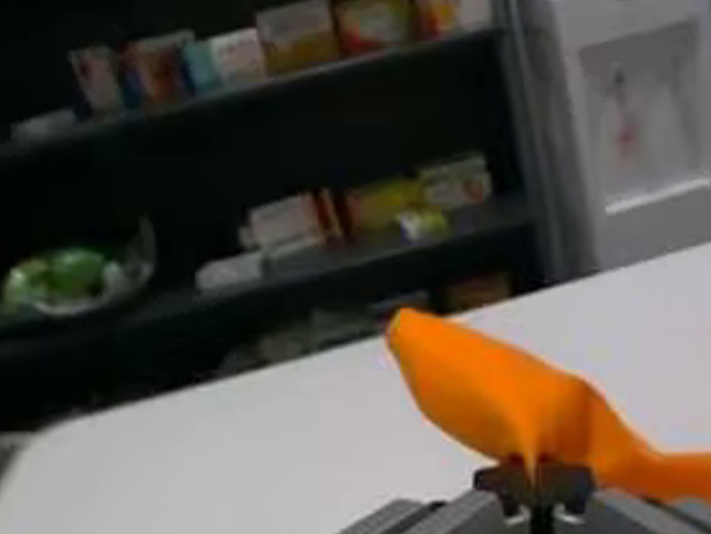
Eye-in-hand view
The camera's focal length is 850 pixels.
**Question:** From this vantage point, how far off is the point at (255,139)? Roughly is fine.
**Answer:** approx. 1.9 meters

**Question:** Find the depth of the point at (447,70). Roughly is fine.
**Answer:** approx. 1.9 meters

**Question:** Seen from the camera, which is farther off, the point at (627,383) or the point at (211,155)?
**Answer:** the point at (211,155)

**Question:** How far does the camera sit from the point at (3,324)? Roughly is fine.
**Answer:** approx. 1.8 meters

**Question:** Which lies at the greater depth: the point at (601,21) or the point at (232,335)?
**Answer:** the point at (232,335)

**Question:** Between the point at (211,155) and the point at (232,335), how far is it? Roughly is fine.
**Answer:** approx. 0.4 meters

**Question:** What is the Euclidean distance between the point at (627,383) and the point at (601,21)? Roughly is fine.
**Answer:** approx. 1.1 meters

